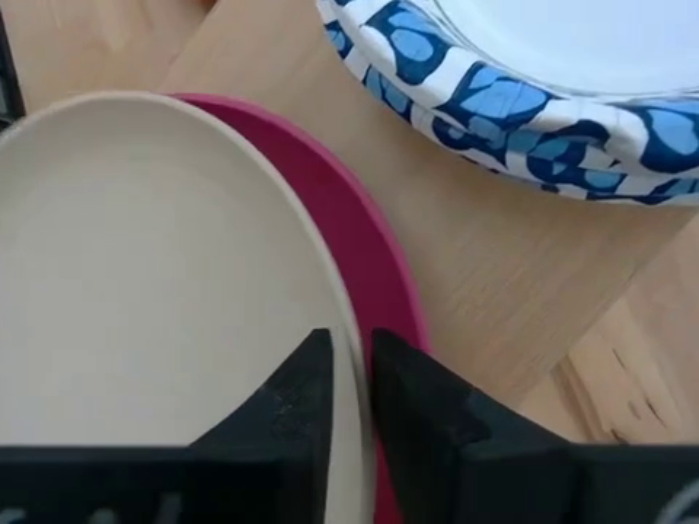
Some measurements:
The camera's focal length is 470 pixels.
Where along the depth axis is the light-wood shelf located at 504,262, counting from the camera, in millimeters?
163 millimeters
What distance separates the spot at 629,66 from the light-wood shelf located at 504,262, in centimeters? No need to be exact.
7 centimeters
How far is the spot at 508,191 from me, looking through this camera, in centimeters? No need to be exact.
16 centimeters
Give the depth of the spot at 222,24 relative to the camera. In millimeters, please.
192 millimeters
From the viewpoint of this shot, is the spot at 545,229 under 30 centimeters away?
yes
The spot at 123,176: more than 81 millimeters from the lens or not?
yes
